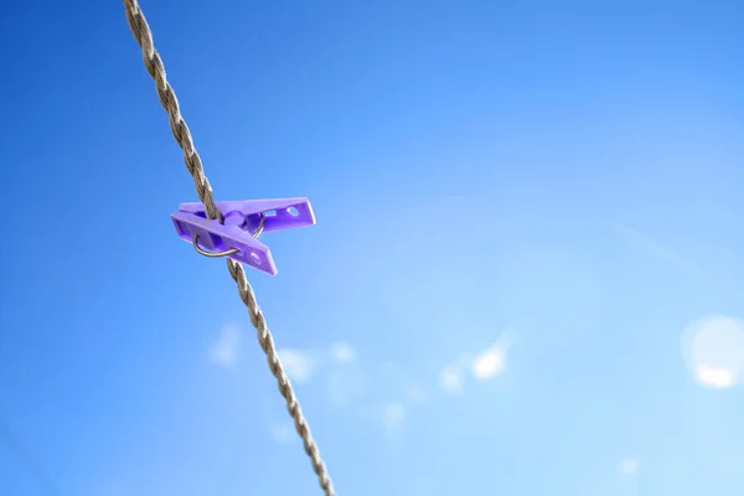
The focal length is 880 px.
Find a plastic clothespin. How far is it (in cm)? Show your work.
Position in the image: (241, 227)
Endpoints: (179, 233), (314, 221)
Apparent size = sqrt((314 - 179)^2 + (233 - 221)^2) = 136 px
True size ≈ 5.7 cm
Distance from the camera = focal length * true size / apparent size = 880 * 5.7 / 136 = 36.9 cm
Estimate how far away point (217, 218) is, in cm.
36.1
